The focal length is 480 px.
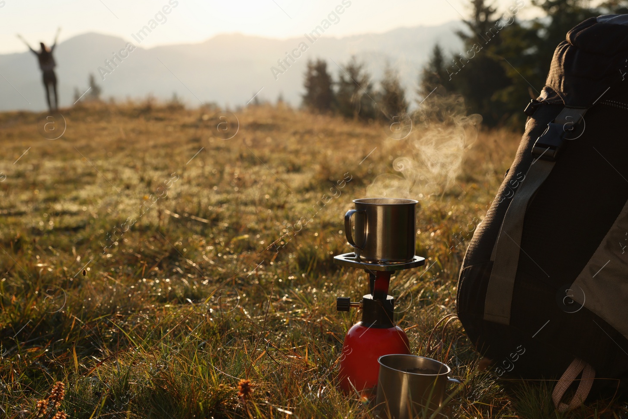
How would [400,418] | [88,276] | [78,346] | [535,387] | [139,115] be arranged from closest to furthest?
[400,418] < [535,387] < [78,346] < [88,276] < [139,115]

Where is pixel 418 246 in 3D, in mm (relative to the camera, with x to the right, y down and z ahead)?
(773, 276, 3576)

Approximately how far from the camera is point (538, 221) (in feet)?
6.06

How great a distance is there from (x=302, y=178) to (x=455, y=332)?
4.68 metres

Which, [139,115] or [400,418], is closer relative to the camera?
[400,418]

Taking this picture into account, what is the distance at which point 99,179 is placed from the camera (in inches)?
302

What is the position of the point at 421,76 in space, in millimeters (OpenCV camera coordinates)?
(2067, -2548, 9315)

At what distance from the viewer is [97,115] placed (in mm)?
15963

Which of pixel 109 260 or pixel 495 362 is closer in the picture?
pixel 495 362

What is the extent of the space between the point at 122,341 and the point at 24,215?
163 inches

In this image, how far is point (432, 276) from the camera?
10.4 ft

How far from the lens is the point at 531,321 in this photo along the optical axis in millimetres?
1816

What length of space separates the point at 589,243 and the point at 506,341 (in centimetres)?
49

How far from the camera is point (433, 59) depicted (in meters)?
26.2

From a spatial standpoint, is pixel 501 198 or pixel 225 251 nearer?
pixel 501 198

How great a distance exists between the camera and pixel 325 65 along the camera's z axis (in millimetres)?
28390

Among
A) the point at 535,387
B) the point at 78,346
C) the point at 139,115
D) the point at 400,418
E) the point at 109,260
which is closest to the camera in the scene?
the point at 400,418

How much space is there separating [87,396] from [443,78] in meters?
24.6

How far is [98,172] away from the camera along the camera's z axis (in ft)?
26.1

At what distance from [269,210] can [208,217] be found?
2.22ft

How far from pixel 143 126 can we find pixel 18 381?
12.5 m

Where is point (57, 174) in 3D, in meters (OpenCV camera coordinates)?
(-4.39, -0.60, 8.26)

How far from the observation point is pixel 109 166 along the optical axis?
8575 millimetres
